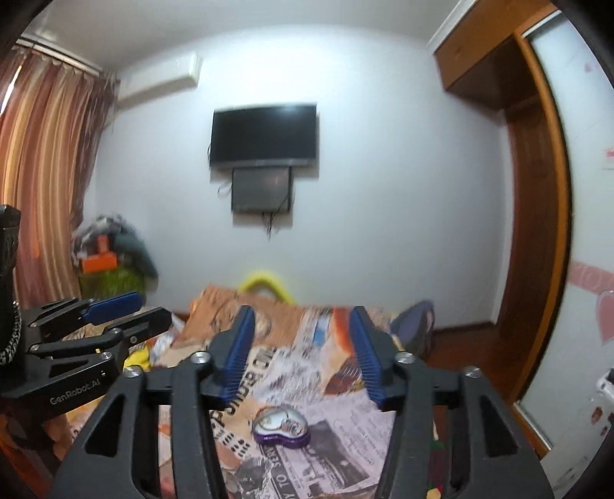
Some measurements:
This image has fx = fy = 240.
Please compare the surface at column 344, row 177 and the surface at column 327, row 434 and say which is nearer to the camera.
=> the surface at column 327, row 434
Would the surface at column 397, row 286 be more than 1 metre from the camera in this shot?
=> yes
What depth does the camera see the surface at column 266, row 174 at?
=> 1.48 metres
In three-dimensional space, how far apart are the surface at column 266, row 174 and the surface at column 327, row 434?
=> 1.44 metres
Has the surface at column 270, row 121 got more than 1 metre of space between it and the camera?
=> yes
